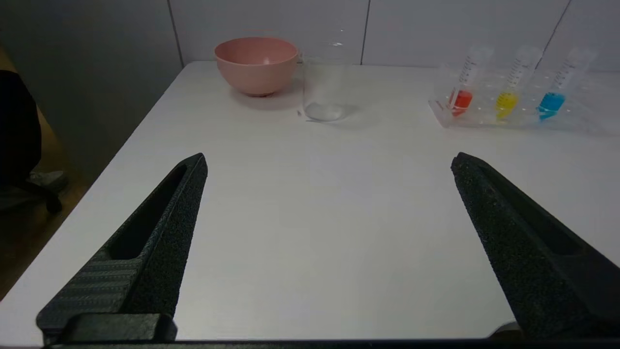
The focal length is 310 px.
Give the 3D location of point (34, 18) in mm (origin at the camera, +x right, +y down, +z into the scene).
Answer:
(-568, -321, 647)

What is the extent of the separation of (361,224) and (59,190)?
1.59m

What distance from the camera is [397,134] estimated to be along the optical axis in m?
0.48

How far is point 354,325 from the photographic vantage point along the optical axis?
0.882 ft

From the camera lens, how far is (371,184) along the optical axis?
1.312 feet

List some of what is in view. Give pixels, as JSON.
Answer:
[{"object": "beaker", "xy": [323, 89]}]

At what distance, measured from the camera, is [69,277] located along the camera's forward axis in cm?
29.7

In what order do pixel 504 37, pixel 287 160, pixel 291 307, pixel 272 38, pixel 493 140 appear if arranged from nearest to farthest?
pixel 291 307
pixel 287 160
pixel 493 140
pixel 272 38
pixel 504 37

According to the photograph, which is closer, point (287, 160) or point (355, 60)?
point (287, 160)

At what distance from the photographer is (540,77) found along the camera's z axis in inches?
25.51

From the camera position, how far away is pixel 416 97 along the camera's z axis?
57.3 centimetres

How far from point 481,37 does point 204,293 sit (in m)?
0.72

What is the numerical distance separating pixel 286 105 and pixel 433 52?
0.38m

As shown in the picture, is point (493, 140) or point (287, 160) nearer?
point (287, 160)

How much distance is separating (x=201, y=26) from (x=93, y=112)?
399 millimetres

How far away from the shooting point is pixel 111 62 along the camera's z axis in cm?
71.2

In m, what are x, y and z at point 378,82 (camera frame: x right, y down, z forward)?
(0.141, -0.176, 0.614)

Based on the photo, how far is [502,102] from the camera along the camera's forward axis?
1.654 ft
